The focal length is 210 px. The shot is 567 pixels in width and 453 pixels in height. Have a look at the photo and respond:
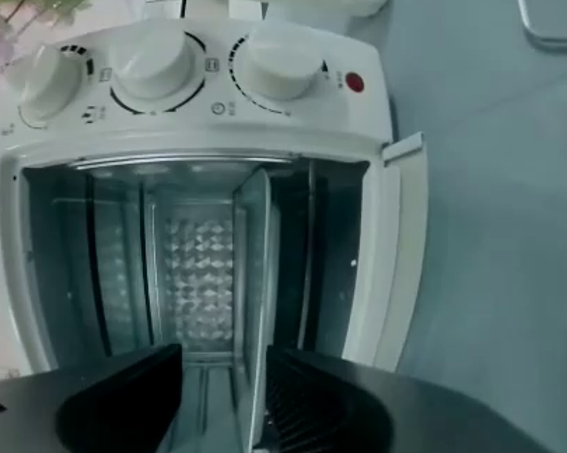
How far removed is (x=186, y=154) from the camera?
102 millimetres

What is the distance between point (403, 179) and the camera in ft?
0.36

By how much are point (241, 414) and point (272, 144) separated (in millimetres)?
321

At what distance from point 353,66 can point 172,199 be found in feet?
0.97

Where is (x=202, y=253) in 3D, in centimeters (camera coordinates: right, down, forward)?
(-13.2, 4.4, 32.7)

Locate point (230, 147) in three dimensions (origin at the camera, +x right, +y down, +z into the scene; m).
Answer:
(-0.025, -0.040, 0.101)

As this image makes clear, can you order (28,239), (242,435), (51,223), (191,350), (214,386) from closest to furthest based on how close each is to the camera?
(28,239) < (51,223) < (242,435) < (214,386) < (191,350)

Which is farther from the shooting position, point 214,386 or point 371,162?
point 214,386

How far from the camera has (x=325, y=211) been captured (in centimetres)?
17.3

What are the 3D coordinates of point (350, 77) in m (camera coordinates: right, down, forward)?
(0.041, -0.083, 0.111)

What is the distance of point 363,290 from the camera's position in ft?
0.43

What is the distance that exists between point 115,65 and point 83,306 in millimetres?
176

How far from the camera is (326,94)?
0.350 feet

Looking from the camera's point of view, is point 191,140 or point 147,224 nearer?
point 191,140

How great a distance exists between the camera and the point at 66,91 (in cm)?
6.2

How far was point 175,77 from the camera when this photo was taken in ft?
0.26

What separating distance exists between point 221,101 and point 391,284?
5.16 inches

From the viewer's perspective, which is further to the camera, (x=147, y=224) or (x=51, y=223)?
(x=147, y=224)

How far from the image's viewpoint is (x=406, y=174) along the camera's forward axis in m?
0.11

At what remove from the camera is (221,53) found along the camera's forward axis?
0.09 meters

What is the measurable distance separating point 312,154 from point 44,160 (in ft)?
0.50

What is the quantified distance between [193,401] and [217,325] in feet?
0.45

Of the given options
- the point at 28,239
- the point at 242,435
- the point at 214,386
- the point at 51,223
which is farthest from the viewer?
the point at 214,386
